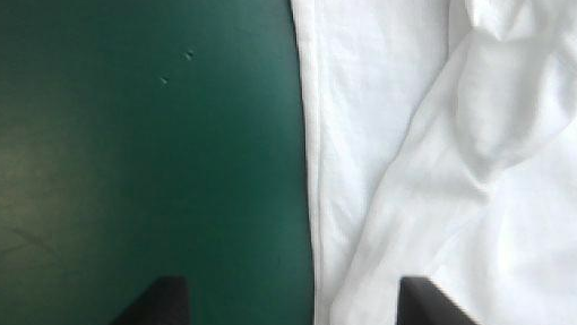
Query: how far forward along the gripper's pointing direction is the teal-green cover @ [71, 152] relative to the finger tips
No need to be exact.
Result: 11 cm ahead.
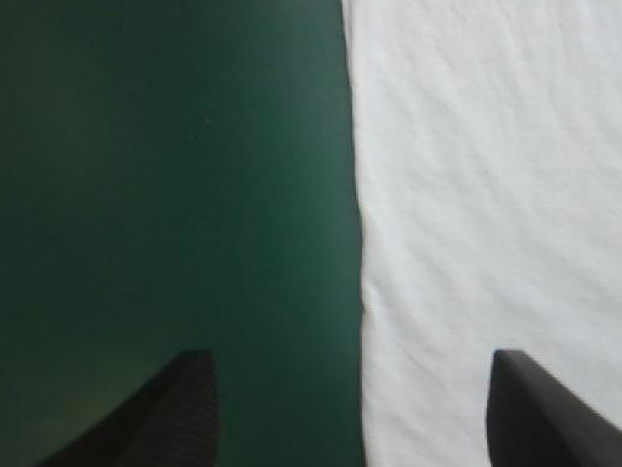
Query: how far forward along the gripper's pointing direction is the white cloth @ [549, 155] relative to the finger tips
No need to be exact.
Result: 21 cm ahead.
